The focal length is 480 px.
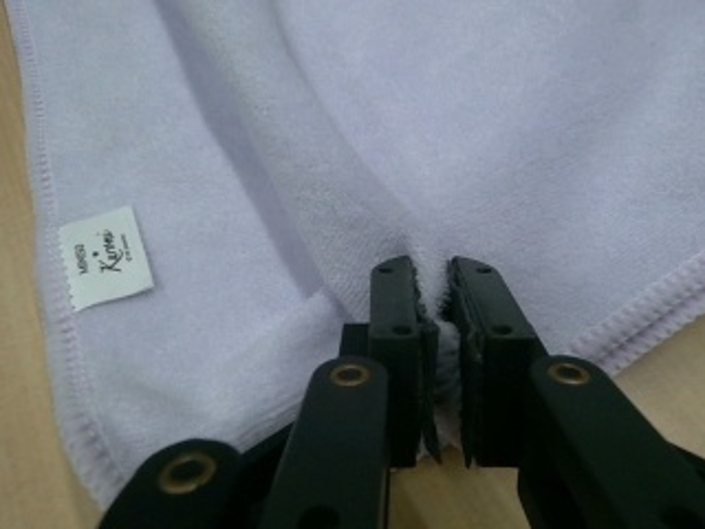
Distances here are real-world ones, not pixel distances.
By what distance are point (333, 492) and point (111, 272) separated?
0.092m

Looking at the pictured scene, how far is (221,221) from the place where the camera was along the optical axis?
128 mm

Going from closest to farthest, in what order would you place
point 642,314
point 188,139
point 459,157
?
point 642,314 < point 459,157 < point 188,139

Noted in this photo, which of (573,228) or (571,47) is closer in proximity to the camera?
(573,228)

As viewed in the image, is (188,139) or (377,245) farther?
(188,139)

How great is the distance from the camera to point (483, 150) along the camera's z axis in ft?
0.409

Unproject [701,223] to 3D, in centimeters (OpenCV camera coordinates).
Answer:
(7.7, -0.9, 9.9)

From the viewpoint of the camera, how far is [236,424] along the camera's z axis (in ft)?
0.297

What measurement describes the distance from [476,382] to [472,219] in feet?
0.154

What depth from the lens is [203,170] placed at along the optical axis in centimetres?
14.2

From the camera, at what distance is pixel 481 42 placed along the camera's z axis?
0.507 feet

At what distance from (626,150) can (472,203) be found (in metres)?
0.043

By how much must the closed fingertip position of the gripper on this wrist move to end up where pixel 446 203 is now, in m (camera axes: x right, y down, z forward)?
(0.005, -0.021, 0.004)

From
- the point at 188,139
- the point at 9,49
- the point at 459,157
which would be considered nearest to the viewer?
the point at 459,157

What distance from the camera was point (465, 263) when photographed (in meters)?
0.097

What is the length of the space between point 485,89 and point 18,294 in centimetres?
14.3

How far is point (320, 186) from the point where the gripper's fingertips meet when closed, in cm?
3.6

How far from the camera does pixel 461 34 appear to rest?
159 millimetres

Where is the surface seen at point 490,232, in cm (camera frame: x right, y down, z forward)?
(3.2, -0.7, 10.7)

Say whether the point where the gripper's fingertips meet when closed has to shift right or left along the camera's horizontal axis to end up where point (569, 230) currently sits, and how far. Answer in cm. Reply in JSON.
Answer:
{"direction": "right", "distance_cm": 3.1}

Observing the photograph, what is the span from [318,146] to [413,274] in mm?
49

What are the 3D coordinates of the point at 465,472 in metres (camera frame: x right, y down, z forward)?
(0.027, 0.050, 0.113)

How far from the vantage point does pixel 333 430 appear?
0.059 metres

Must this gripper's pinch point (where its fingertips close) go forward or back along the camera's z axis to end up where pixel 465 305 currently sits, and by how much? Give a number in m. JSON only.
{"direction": "back", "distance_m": 0.026}

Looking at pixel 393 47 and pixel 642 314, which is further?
pixel 393 47

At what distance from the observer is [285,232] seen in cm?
12.2

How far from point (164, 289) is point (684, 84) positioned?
14.9 centimetres
